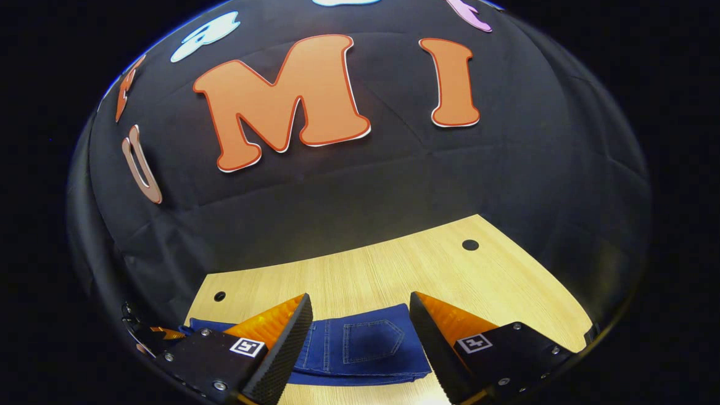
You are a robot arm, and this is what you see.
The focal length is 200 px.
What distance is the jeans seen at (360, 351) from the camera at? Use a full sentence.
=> From the lens, the jeans seen at (360, 351) is about 276 millimetres away.
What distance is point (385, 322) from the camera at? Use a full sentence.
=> From the lens, point (385, 322) is about 342 millimetres away.
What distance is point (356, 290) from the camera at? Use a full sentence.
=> From the lens, point (356, 290) is about 456 millimetres away.
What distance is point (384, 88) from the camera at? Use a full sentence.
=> From the lens, point (384, 88) is about 348 millimetres away.
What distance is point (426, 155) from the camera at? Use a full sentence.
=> From the lens, point (426, 155) is about 464 millimetres away.
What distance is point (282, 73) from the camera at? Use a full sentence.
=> From the lens, point (282, 73) is about 287 millimetres away.
